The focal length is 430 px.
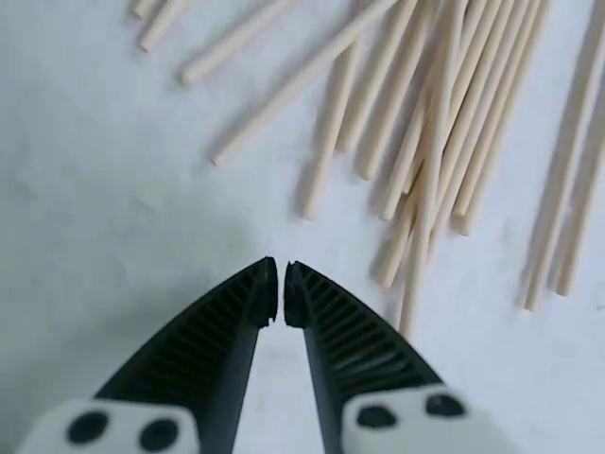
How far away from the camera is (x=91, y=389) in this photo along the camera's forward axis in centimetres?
13.5

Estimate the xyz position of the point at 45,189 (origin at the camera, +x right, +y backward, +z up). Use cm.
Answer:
(-7.7, -13.2, 1.0)

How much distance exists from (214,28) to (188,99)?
0.027m

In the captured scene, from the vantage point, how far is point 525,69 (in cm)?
18.6

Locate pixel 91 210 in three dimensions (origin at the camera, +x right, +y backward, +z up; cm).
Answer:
(-6.5, -13.6, 0.4)

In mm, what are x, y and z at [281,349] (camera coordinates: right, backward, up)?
(-6, -155, -46)

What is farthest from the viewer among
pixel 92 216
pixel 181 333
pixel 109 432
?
pixel 92 216

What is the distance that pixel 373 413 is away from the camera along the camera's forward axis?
0.077 metres

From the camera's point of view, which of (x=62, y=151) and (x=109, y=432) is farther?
(x=62, y=151)

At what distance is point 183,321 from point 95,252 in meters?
0.051

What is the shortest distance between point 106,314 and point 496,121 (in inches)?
6.60

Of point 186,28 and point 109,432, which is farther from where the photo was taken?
point 186,28

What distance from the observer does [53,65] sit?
13.3cm

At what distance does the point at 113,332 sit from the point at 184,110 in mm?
76

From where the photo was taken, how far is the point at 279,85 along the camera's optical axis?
0.511ft

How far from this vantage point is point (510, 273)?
19.0 centimetres

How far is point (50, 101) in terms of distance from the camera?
133 mm

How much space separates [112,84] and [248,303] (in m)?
0.085

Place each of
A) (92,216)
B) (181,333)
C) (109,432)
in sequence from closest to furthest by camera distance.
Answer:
(109,432) → (181,333) → (92,216)

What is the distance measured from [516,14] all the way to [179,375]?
0.192 m

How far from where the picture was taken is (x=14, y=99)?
130 millimetres

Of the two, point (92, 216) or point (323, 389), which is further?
point (92, 216)

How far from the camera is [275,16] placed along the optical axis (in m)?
0.155
